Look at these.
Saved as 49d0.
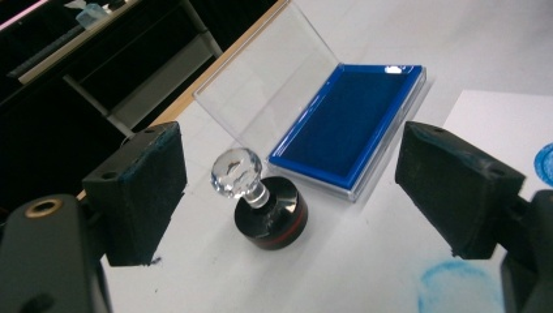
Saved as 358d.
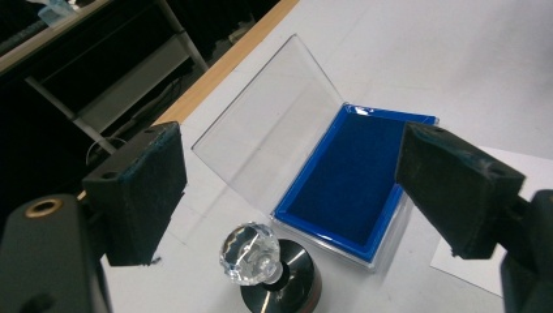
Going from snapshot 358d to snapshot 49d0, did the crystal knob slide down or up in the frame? up
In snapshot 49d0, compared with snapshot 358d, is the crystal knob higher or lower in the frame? higher
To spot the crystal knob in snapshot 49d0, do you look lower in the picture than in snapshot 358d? no
